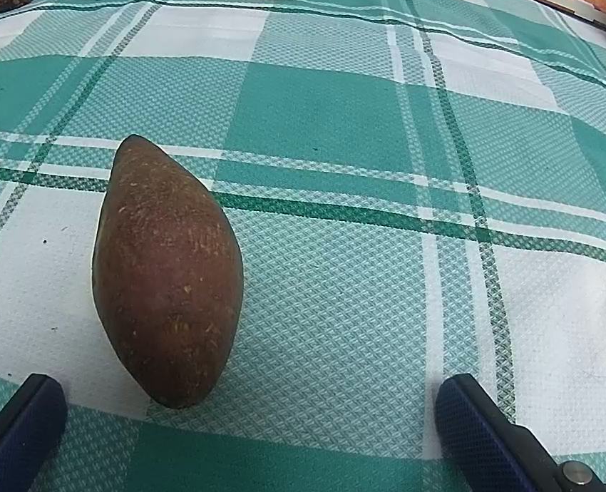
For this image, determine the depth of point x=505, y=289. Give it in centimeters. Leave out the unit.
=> 13.8
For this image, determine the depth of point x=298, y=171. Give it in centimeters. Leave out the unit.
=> 16.1
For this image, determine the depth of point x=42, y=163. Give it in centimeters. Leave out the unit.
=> 15.4
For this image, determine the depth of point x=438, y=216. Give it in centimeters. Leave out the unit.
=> 15.5
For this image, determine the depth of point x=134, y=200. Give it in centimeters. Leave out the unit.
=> 10.3
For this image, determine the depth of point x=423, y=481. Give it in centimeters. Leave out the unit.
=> 9.8
